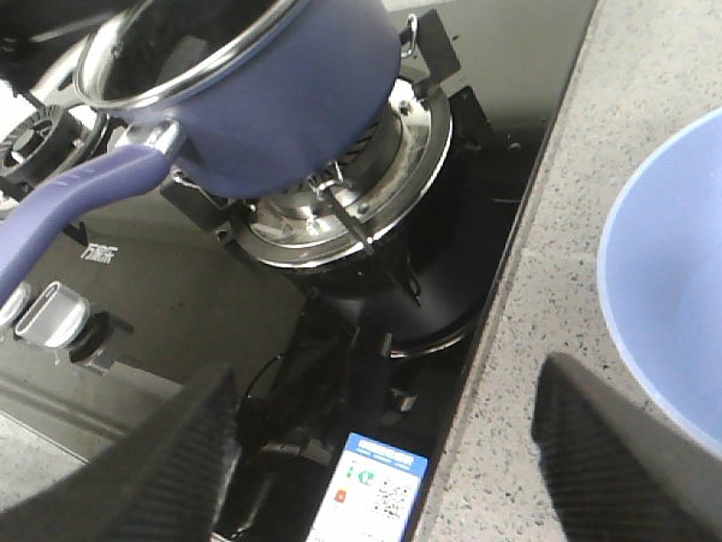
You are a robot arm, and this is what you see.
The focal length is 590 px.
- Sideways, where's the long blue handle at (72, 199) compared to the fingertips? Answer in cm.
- left 13.5 cm
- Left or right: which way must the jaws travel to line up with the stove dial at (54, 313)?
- left
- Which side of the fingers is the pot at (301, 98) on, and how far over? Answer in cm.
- left 4.1 cm
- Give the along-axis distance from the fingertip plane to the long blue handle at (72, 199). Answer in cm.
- approximately 15.0 cm
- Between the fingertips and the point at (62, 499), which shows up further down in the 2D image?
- the point at (62, 499)
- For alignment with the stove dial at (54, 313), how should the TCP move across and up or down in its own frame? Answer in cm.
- left 24.3 cm, down 13.3 cm
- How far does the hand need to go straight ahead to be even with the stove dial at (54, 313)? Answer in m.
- approximately 0.296 m
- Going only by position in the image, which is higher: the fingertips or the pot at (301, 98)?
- the pot at (301, 98)
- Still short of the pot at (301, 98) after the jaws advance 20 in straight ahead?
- no
